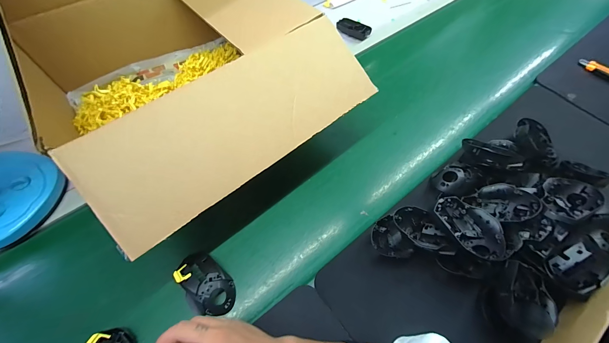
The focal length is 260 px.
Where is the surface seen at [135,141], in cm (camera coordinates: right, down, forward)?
(-23.7, -4.2, 36.6)

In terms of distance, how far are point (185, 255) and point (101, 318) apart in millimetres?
156

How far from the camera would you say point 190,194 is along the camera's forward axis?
0.379 m

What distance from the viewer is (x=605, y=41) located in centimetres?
81.0

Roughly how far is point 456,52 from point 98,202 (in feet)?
3.337

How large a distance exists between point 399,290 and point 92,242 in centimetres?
57.1

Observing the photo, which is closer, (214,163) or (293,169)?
(214,163)

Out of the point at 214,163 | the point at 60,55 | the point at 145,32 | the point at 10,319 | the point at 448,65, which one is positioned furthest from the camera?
the point at 448,65

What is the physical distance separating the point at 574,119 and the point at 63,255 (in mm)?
1201

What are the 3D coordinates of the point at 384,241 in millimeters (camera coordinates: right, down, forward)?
(146, 128, 476)

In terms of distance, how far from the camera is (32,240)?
1.618 feet

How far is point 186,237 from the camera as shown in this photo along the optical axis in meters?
0.475

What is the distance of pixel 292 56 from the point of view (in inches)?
18.34

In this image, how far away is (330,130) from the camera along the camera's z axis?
600 millimetres

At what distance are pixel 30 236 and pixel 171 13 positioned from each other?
22.30 inches

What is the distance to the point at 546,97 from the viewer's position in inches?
27.61

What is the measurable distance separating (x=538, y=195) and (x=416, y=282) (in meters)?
0.256

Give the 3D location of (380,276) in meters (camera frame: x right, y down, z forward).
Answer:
(0.134, 0.186, 0.462)

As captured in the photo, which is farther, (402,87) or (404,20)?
(404,20)

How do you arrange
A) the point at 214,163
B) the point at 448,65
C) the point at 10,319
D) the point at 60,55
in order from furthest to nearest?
the point at 448,65, the point at 60,55, the point at 10,319, the point at 214,163

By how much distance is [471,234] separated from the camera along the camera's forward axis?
0.437 meters

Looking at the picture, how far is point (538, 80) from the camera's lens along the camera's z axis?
72.5cm

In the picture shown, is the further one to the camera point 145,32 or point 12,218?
point 145,32
